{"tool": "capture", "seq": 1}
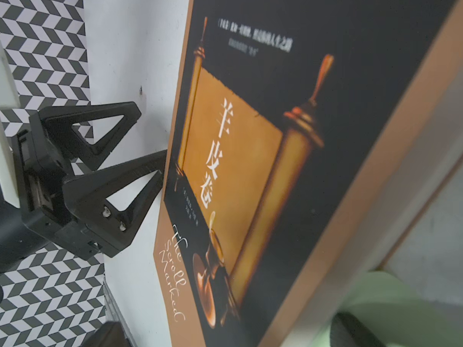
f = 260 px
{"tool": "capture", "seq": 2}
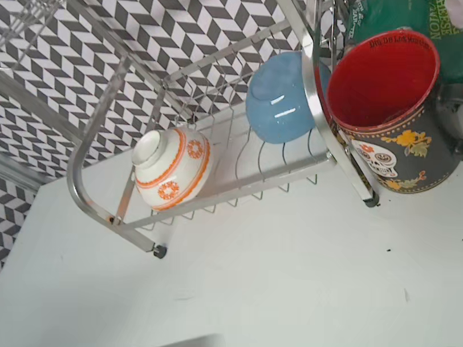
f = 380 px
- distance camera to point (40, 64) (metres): 0.61
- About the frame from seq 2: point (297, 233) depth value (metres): 0.41
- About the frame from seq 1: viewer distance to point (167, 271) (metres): 0.18
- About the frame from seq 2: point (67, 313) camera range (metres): 0.59
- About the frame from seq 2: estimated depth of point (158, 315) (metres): 0.48
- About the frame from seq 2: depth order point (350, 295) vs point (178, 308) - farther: point (178, 308)
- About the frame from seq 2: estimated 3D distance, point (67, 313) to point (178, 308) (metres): 0.21
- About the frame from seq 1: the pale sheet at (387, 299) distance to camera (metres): 0.09
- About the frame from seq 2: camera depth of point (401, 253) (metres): 0.34
